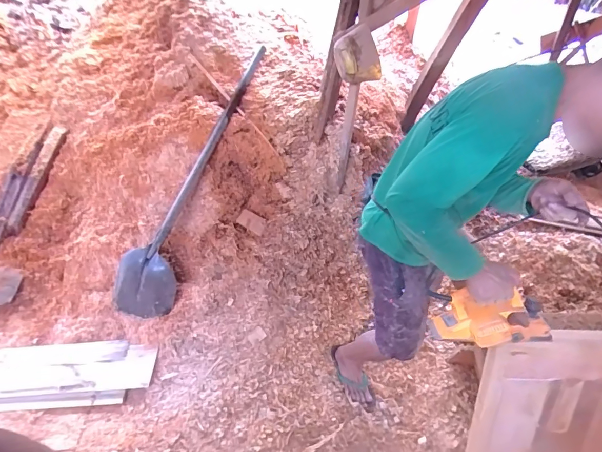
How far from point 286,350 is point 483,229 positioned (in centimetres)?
149.6

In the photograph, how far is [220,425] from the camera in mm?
1379

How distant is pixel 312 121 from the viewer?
1.73m

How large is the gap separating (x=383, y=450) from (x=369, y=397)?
0.18 metres

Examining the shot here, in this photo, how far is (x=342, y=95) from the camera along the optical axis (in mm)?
1971

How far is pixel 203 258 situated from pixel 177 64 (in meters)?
0.88

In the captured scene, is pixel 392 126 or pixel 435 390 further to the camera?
pixel 392 126

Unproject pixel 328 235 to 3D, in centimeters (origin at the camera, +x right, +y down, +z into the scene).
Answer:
(13.4, 4.4, 174.6)

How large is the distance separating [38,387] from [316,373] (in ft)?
3.42

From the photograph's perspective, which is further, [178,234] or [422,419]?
[178,234]

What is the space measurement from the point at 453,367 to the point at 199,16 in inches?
75.94

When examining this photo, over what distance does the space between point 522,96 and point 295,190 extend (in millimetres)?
1136

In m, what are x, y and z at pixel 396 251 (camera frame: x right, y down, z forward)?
(0.261, 0.069, 1.005)

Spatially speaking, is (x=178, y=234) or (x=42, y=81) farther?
(x=42, y=81)

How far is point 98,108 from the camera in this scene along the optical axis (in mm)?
1859

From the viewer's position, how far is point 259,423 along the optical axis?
137.8 cm

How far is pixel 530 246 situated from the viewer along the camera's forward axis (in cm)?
209.3

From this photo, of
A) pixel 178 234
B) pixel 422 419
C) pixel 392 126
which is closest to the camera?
pixel 422 419

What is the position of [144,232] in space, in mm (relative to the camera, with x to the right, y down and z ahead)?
(-676, 28, 1682)

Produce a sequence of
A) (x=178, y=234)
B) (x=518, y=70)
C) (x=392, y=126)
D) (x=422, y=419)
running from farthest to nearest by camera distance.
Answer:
1. (x=392, y=126)
2. (x=178, y=234)
3. (x=422, y=419)
4. (x=518, y=70)

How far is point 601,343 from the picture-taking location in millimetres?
908

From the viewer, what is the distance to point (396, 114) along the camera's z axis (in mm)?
2468

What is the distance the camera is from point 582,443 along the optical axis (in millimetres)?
1028
